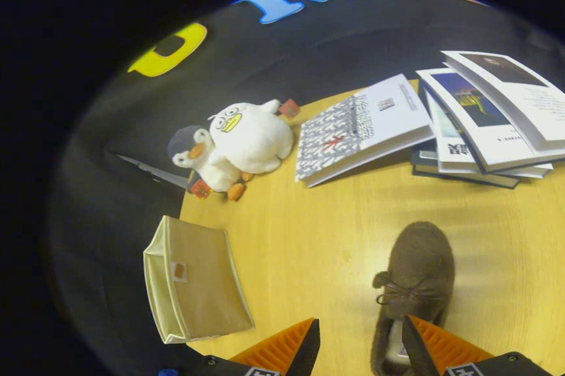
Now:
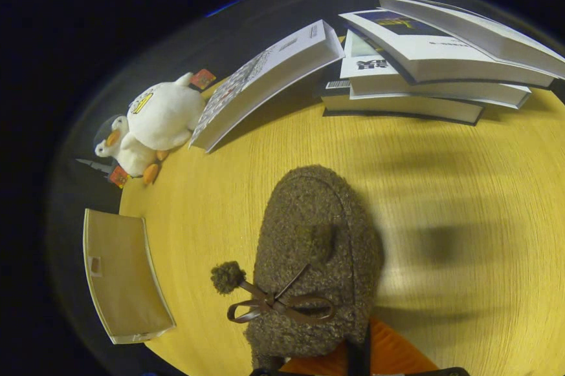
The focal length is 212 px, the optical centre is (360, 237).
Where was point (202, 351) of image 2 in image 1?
hidden
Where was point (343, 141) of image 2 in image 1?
[429, 198]
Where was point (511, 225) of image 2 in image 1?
[529, 258]
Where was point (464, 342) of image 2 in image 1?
[494, 337]
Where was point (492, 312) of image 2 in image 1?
[513, 316]
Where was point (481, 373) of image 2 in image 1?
hidden
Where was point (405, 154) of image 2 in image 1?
[468, 211]
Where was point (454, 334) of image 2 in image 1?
[490, 328]
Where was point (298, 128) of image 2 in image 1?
[394, 182]
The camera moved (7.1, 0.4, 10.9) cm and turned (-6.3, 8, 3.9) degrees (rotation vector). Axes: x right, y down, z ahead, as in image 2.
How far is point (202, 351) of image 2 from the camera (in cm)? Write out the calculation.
Same point in image 1: hidden, so can't triangulate
Depth ≈ 22.0 cm
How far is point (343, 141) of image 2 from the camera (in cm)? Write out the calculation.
Same point in image 1: (429, 198)
Lens distortion: too large to triangulate
Depth ≈ 19.2 cm
